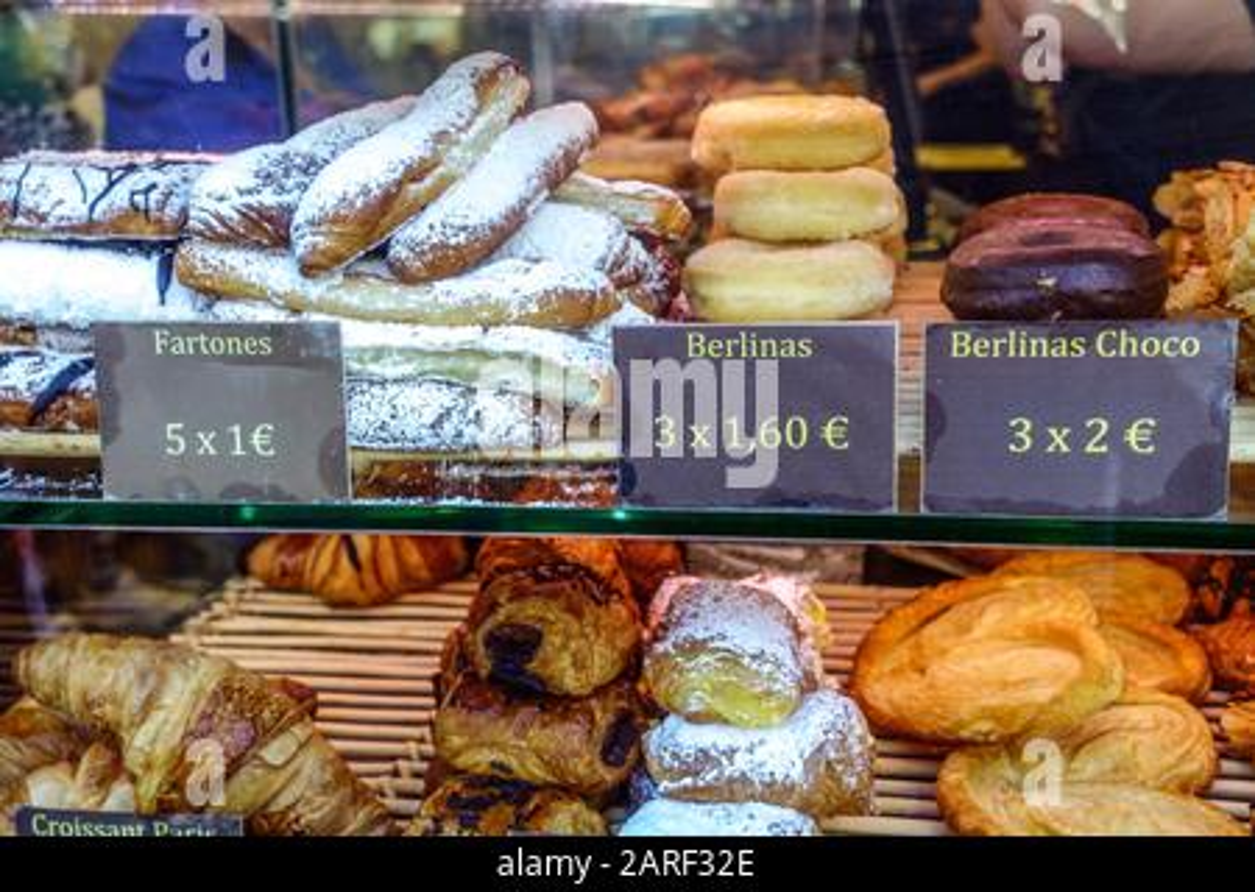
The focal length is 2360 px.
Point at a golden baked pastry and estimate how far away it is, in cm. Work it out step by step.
Position in the image: (985, 662)
Edge pixels: (852, 678), (1114, 650)
Apparent span = √((1114 − 852)² + (678 − 650)²) = 263 px
Real span ≈ 9.6 cm
Distance from the camera = focal length × real span ÷ apparent span = 2360 × 9.6 ÷ 263 = 86.1 cm
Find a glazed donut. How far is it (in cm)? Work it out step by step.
Position in the image: (787, 282)
Edge pixels: (687, 282), (893, 280)
Apparent span = √((893 − 687)² + (282 − 280)²) = 206 px
Real span ≈ 7.0 cm
Distance from the camera = focal length × real span ÷ apparent span = 2360 × 7.0 ÷ 206 = 80.2 cm
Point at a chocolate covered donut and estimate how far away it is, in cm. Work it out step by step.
Position in the image: (1055, 274)
Edge pixels: (946, 274), (1167, 271)
Apparent span = √((1167 − 946)² + (274 − 271)²) = 221 px
Real span ≈ 6.9 cm
Distance from the camera = focal length × real span ÷ apparent span = 2360 × 6.9 ÷ 221 = 73.7 cm
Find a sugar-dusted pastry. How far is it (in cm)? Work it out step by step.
Position in the image: (405, 299)
Edge pixels: (177, 271), (617, 305)
Apparent span = √((617 − 177)² + (305 − 271)²) = 441 px
Real span ≈ 14.3 cm
Distance from the camera = focal length × real span ÷ apparent span = 2360 × 14.3 ÷ 441 = 76.5 cm
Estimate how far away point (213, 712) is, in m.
0.829
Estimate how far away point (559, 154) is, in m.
0.797
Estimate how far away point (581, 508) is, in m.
0.745
